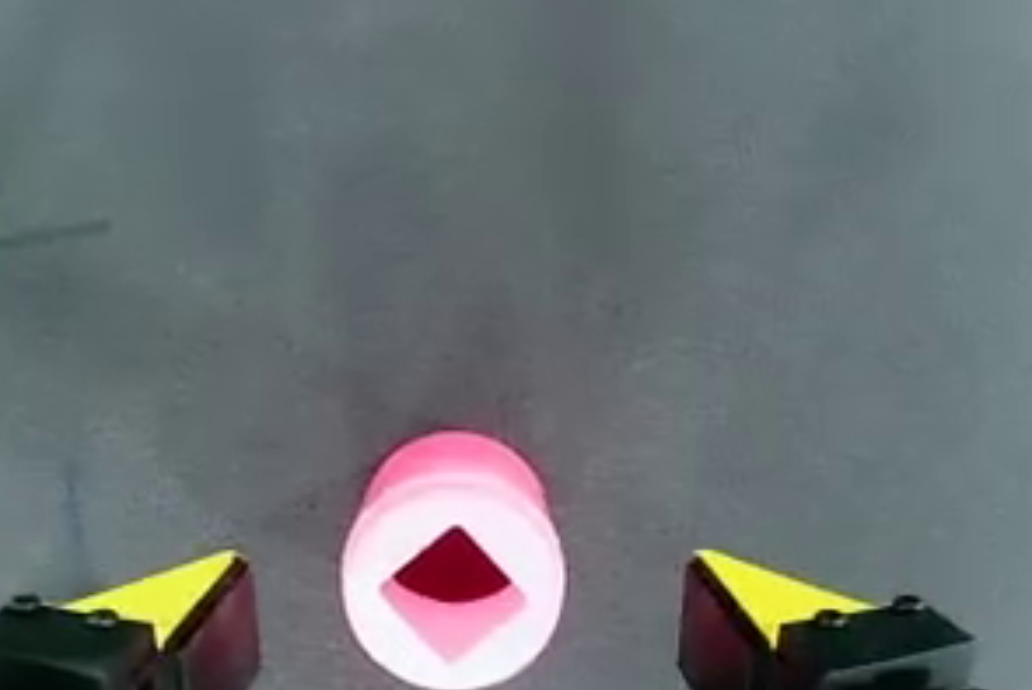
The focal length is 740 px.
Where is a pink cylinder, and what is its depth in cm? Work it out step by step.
Position in the image: (453, 569)
Edges: (344, 560), (561, 560)
Size in pixels = 561 − 344 = 217 px
True size ≈ 3.2 cm
Distance from the camera = focal length × true size ÷ size in pixels = 740 × 3.2 ÷ 217 = 10.9 cm
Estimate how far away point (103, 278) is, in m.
0.162
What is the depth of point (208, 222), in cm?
16.5
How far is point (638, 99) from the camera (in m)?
0.171
